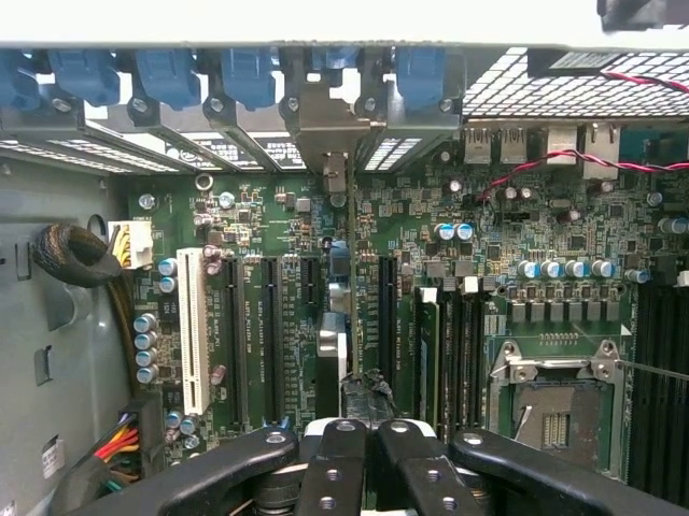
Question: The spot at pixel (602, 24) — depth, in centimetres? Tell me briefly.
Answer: Maybe 7.3 cm.

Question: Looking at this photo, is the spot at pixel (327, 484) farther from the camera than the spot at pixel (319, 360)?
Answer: No

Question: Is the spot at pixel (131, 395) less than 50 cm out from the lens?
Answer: Yes

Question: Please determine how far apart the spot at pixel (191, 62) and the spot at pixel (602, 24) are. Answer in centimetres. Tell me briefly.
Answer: roughly 8.7 cm

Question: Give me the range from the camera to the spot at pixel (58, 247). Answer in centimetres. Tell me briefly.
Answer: Estimated at 16.1 cm.

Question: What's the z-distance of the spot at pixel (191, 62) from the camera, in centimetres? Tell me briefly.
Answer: Somewhere near 10.1 cm.

